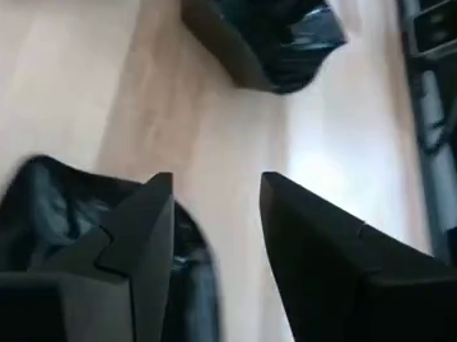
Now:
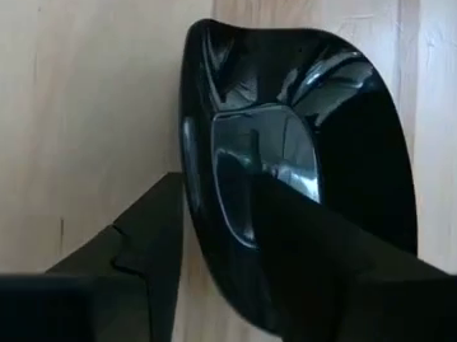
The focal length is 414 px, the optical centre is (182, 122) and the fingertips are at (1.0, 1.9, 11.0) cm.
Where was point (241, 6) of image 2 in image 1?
[122, 169]
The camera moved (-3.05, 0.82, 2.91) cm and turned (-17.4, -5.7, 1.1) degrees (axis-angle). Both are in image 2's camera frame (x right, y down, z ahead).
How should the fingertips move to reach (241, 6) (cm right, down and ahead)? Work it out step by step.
In image 1: (122, 169)
Lens distortion: small
Without the rotation = (122, 169) rotated by (17.4, 5.7, -1.1) degrees = (163, 43)
Parallax in x = 163 - 241 = -78 px
Pixels from centre = 163 - 182 = -19 px
Depth = (focal length · move right - pixels from centre · move ahead) / parallax = (414 · (-3.05) - (-19) · 2.91) / (-78) = (-1262.7 - (-55.29)) / (-78) = -1207.41 / (-78) = 15.5 cm
Right of the camera = (x - centre x) · depth / focal length = (241 - 182) · 15.5 / 414 = 2.2 cm
Down from the camera = (y - centre y) · depth / focal length = (6 - 122) · 15.5 / 414 = -4.3 cm
From the fingertips = (right, down, depth) - fingertips = (2.2, -4.3, 15.5) - (1.0, 1.9, 11.0) = (1.2, -6.2, 4.5) cm
Between the fingers? no
